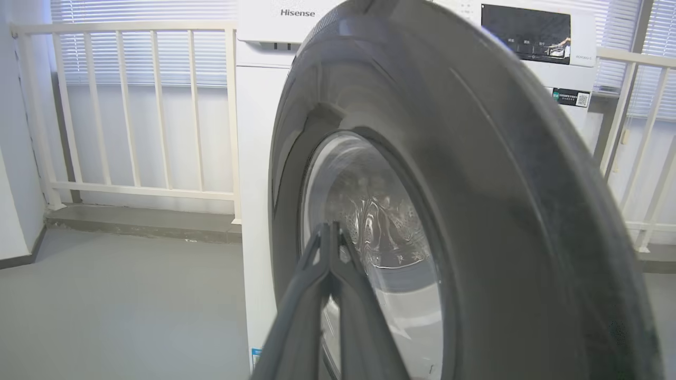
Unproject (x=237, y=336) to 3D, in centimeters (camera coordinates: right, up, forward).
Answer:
(-27.3, -42.9, 73.0)

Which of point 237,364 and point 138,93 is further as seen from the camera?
point 138,93

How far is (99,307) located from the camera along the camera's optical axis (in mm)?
808

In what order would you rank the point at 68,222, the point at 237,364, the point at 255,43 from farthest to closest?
the point at 68,222 > the point at 237,364 > the point at 255,43

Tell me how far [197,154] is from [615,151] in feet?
5.801

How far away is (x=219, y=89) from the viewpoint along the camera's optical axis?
43.07 inches

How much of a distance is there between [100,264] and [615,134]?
7.004 feet

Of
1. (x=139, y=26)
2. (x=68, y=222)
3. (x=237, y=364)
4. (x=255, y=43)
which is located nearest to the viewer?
(x=255, y=43)

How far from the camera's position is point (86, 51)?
1086mm

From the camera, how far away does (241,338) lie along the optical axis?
0.722 meters

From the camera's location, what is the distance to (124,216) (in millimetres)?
1265

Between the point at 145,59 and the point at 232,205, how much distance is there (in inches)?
28.51

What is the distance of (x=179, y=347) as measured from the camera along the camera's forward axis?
687mm

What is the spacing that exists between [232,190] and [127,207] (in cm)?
64.1

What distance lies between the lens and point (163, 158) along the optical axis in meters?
1.181

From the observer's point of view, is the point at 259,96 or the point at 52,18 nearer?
the point at 259,96

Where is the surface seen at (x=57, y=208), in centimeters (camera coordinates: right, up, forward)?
(-140.2, -12.6, 127.9)

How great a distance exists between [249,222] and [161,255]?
35.39 inches

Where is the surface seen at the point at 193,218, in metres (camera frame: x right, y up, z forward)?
(-0.690, -0.170, 1.279)

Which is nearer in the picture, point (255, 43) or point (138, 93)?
point (255, 43)

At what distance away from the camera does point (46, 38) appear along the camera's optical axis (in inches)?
41.85

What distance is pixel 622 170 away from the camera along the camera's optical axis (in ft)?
3.436

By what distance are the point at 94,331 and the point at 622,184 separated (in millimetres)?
1983
